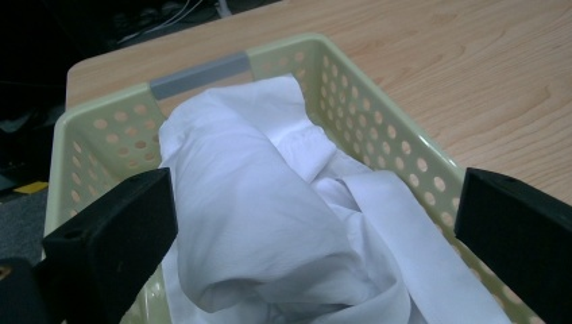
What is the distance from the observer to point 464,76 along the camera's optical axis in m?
0.318

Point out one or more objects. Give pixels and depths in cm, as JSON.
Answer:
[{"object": "pale green perforated basket", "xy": [378, 101], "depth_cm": 19.4}, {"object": "grey tape strip", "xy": [201, 74], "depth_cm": 22.9}]

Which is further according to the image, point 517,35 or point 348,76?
point 517,35

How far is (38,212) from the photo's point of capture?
95.3cm

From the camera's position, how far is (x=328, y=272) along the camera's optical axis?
0.133 metres

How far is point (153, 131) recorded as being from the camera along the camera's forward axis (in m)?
0.243

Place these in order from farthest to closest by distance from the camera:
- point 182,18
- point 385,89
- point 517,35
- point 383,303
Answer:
point 182,18 > point 517,35 > point 385,89 > point 383,303

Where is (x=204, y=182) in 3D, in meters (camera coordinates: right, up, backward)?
(-0.044, -0.011, -0.158)

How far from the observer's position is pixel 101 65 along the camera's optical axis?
1.270 ft

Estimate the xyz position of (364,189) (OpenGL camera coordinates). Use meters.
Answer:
(0.053, -0.018, -0.196)

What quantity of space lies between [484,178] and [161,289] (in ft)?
0.698

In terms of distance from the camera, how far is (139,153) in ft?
0.824

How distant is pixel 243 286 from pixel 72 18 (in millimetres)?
1412

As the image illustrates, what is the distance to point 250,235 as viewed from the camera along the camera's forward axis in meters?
0.126

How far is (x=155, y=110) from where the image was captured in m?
0.233

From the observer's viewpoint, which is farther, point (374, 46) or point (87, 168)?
point (374, 46)

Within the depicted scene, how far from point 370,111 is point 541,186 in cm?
15.8

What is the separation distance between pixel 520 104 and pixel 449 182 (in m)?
0.205
